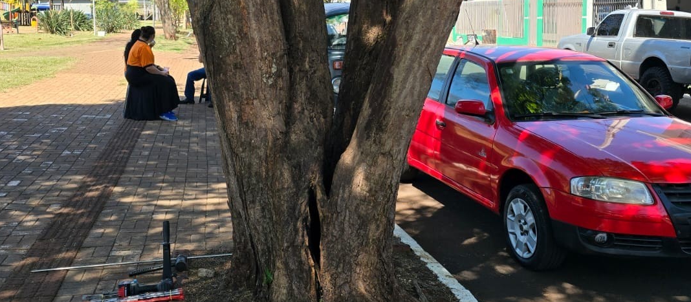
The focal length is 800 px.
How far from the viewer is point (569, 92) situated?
6844 millimetres

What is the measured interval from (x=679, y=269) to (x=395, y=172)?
9.41 feet

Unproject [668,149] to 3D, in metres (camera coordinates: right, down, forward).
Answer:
(2.25, -0.01, 5.61)

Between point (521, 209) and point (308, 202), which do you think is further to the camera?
point (521, 209)

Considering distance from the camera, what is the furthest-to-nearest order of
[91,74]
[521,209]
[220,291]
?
[91,74] → [521,209] → [220,291]

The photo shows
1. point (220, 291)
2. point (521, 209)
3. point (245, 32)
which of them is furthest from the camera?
point (521, 209)

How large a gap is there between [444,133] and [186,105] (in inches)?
352

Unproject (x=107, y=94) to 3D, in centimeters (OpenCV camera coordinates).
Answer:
(-493, -116, 1666)

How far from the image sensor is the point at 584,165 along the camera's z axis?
17.7 feet

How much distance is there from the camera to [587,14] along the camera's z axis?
83.7 ft

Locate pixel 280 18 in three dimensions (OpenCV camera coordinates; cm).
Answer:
(-33, -67, 409)

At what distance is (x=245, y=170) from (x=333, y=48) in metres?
10.0

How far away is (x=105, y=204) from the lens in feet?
24.9

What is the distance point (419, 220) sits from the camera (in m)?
7.26

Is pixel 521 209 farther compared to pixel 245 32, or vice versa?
pixel 521 209

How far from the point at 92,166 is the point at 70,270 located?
3.89 metres

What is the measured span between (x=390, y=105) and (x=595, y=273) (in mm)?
2607

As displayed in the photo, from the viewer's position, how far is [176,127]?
1249cm

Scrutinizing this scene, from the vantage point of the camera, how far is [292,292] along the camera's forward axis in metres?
4.27

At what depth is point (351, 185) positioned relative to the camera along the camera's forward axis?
4141 millimetres

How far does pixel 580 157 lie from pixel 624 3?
72.2 ft

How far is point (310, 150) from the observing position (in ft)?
14.0

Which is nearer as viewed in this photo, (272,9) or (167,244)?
(272,9)
